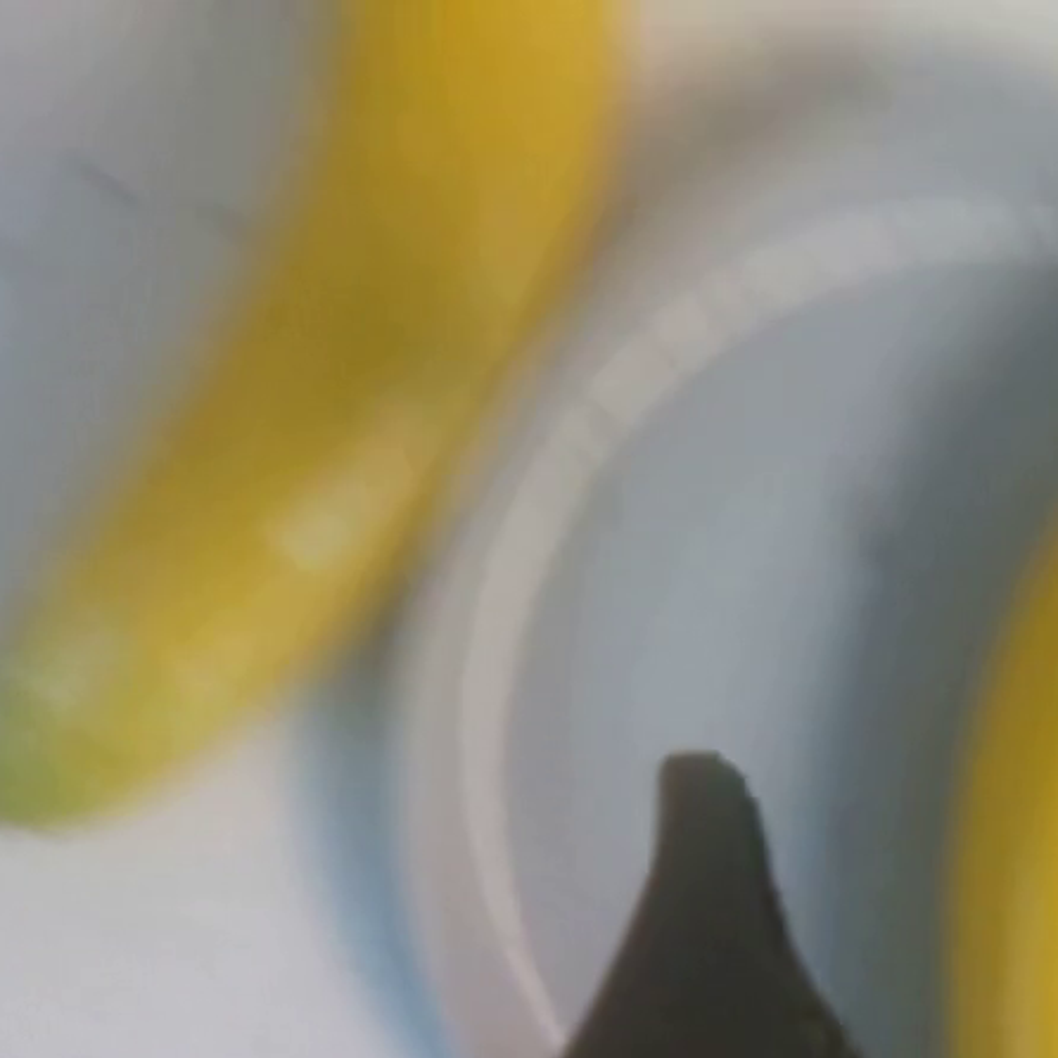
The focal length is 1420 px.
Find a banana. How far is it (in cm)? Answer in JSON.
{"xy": [266, 523], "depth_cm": 19.6}
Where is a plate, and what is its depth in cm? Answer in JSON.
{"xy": [845, 361], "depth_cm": 22.9}
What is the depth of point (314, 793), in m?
0.225
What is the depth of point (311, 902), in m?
0.233
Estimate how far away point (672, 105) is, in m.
0.213
